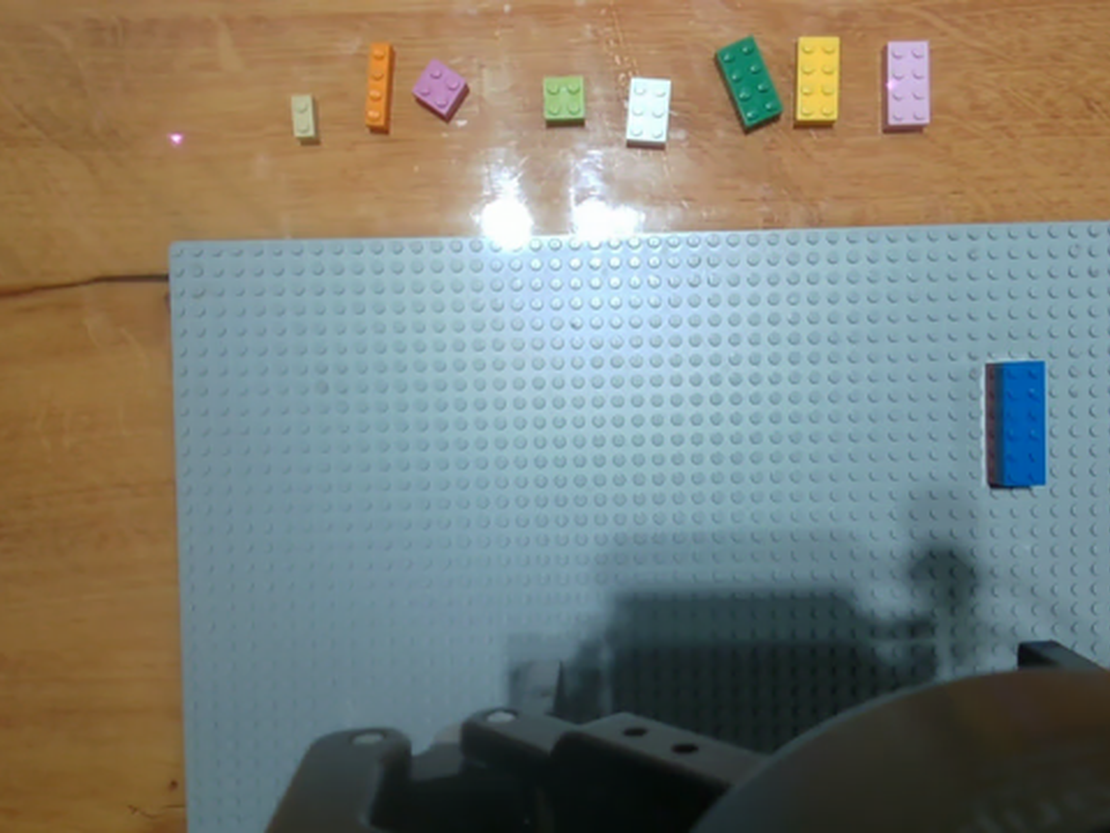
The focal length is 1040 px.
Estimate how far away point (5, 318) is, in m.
0.43
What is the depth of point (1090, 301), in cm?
42.2
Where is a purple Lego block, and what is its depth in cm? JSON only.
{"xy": [440, 91], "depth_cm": 41.3}
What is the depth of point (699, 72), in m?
0.42
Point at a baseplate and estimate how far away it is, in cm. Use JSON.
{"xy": [600, 454], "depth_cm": 42.4}
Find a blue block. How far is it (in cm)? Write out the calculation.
Position in the image: (1016, 378)
Edges: (1015, 362), (1018, 486)
Size in the image = √((1018 − 1015)² + (486 − 362)²) = 124 px
Physical size ≈ 4.8 cm
Distance from the camera = focal length × physical size ÷ size in the image = 1040 × 4.8 ÷ 124 = 40.3 cm
